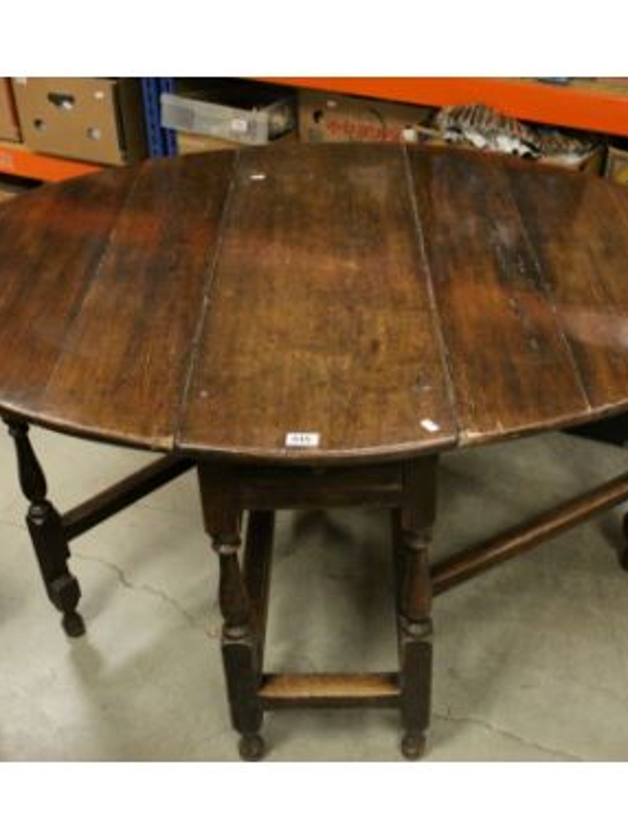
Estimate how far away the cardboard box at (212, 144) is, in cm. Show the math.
Opposite edges: (175, 140), (297, 140)
Real span ≈ 37.6 cm
Span in the image = 297 - 175 = 122 px
Focal length ≈ 930 px
Distance = focal length × real span / span in the image = 930 × 37.6 / 122 = 286.6 cm
